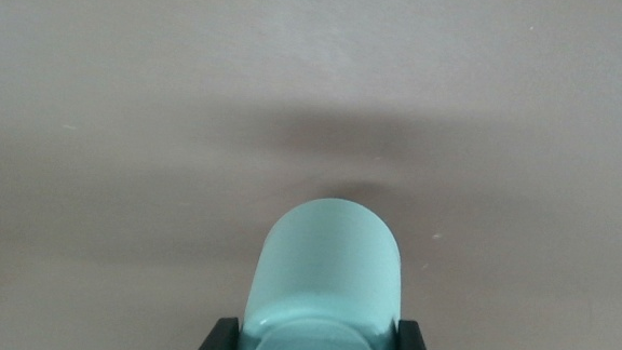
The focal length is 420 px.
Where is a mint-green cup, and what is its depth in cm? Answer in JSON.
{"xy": [322, 313], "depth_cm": 13.6}
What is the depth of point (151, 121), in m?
0.30
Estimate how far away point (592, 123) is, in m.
0.30
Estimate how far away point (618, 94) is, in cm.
29.5
